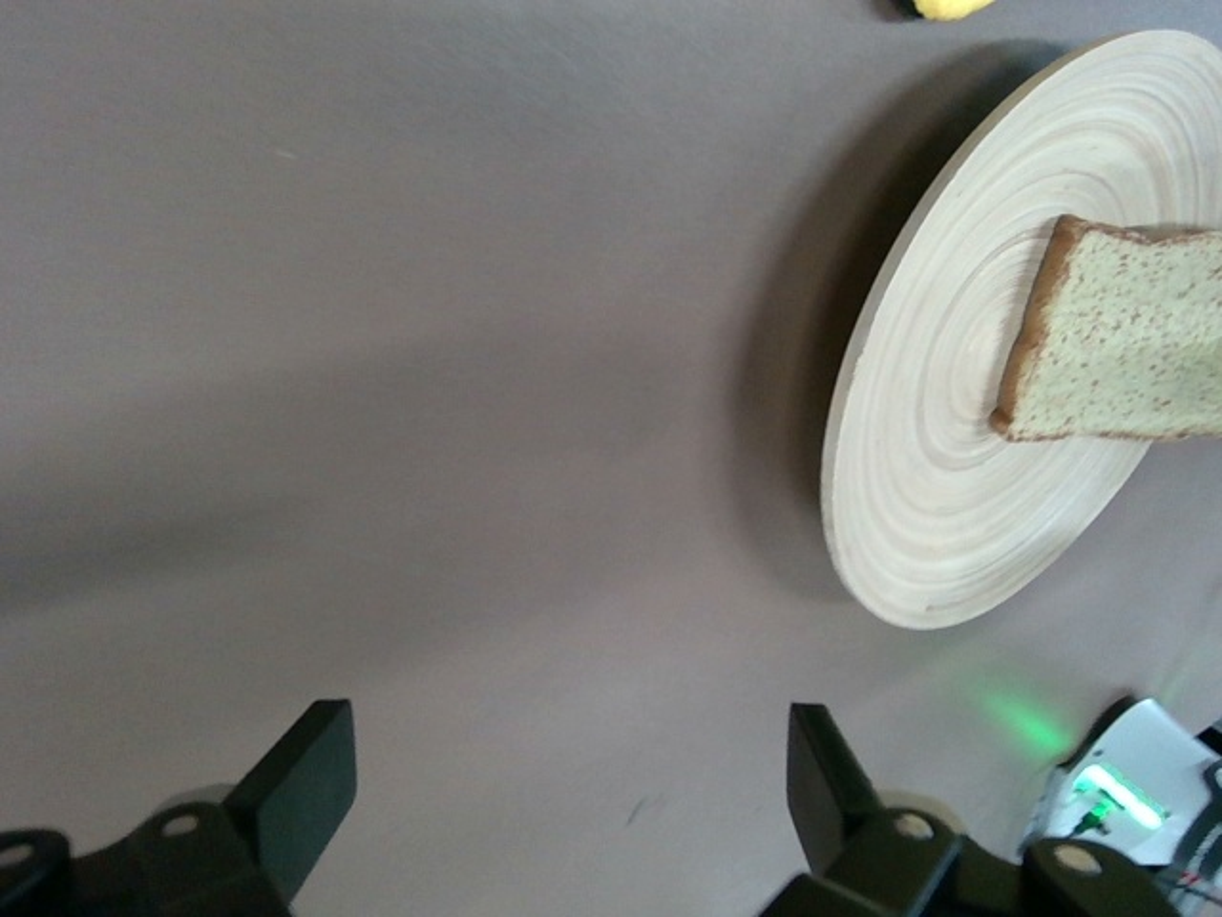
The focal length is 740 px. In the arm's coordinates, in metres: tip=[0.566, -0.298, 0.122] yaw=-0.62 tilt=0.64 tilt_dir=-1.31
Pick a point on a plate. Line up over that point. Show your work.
Plate: pixel (948, 514)
Where the gripper would land: (406, 500)
Gap right in the picture ≈ 0.293 m
Gap up in the picture ≈ -0.090 m
Picture right, in the arm's axes = (cos(yaw), sin(yaw)) = (cos(-0.62), sin(-0.62)) = (0.814, -0.581)
Picture up, in the arm's axes = (-sin(yaw), cos(yaw)) = (0.581, 0.814)
Move = gap right × picture right + gap up × picture up = 0.293 × (0.814, -0.581) + (-0.090) × (0.581, 0.814) = (0.186, -0.243) m
Goal = tip + move = (0.566, -0.298) + (0.186, -0.243) = (0.752, -0.541) m
Distance to move = √(0.186² + (-0.243)²) = 0.306 m
Lined up before the move (within 0.02 m)? 0.306 ≥ 0.02, so no
